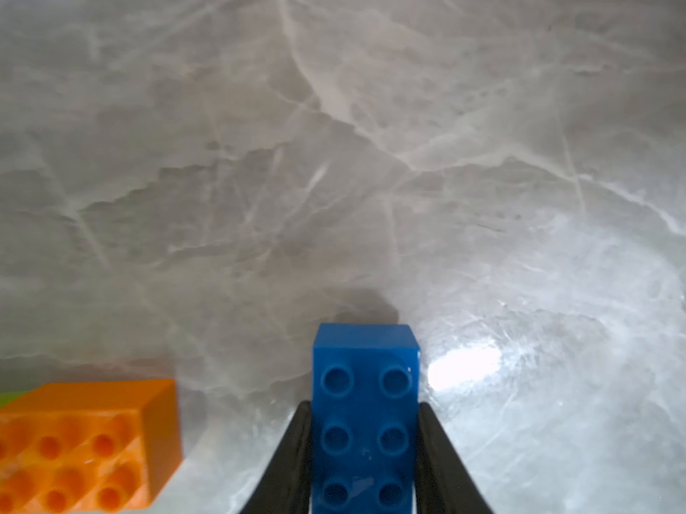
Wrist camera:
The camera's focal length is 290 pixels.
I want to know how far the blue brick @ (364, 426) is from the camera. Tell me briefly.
Depth: 8.4 centimeters.

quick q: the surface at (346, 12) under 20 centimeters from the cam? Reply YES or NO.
YES

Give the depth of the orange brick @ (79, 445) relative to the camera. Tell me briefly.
9.8 centimeters.

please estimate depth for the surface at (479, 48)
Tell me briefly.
9.8 centimeters from the camera.

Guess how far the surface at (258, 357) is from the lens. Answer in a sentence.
It's about 11.3 centimeters away.

